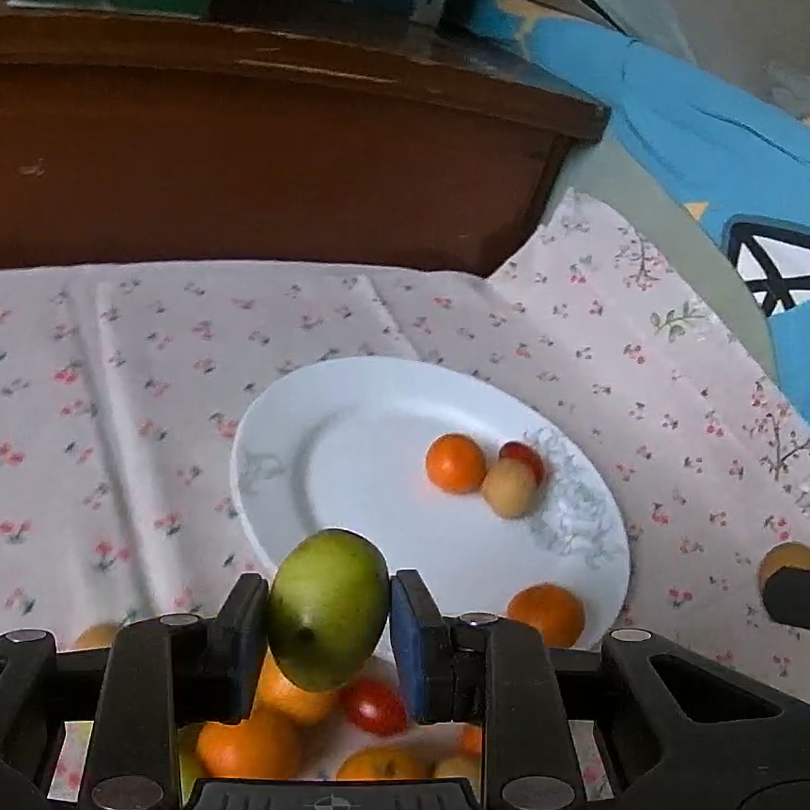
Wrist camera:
> Is the breadth of the green fruit at (331, 591) smaller than 10 mm?
Nope
> which one is more distant the green fruit at (331, 591) or the round white plate at (331, 446)
The round white plate is further away.
